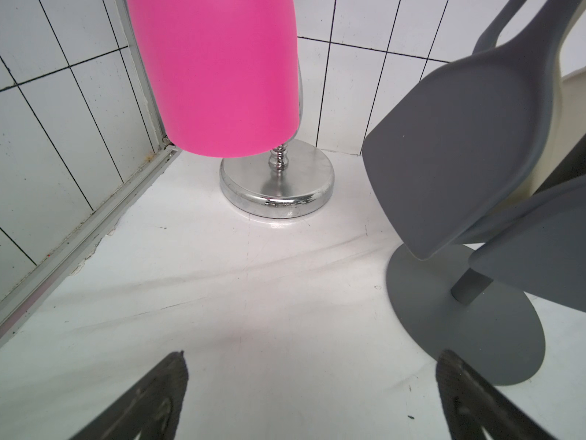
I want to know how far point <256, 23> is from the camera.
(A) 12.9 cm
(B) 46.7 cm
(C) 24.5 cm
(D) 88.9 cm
(A) 12.9 cm

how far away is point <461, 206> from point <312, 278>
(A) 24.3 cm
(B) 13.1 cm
(B) 13.1 cm

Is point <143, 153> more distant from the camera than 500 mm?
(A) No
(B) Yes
(A) No

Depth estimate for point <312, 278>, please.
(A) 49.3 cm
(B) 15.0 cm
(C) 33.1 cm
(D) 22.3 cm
(D) 22.3 cm

